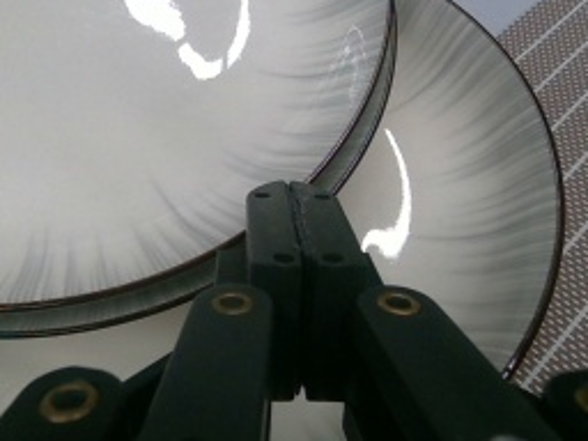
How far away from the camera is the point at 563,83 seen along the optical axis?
0.590 feet

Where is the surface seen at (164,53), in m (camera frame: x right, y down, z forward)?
(-0.045, -0.057, 0.167)

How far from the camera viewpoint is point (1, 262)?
124mm

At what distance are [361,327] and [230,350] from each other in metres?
0.02

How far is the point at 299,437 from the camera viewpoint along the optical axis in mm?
100

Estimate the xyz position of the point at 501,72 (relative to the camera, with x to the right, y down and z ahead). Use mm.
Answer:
(56, -40, 139)

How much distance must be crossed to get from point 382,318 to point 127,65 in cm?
13.5

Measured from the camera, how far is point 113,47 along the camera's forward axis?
16.5cm

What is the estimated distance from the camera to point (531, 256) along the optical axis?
4.50 inches

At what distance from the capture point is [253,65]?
165 mm

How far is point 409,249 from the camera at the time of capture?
0.431 feet

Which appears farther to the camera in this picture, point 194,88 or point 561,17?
point 561,17

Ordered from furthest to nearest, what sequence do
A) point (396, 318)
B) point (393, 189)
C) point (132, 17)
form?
point (132, 17) > point (393, 189) > point (396, 318)

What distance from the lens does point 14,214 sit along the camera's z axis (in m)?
0.14

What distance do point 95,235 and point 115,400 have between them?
0.296ft

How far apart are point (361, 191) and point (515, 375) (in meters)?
0.06

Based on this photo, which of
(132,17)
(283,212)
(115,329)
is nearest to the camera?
(283,212)

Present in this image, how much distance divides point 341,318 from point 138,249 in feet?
0.24

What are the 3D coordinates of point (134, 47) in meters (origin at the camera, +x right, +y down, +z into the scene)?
(-0.055, -0.060, 0.167)

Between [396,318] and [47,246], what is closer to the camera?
[396,318]

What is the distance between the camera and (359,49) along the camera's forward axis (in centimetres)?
14.9

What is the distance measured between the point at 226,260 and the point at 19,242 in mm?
75

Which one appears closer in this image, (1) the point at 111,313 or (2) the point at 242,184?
(1) the point at 111,313
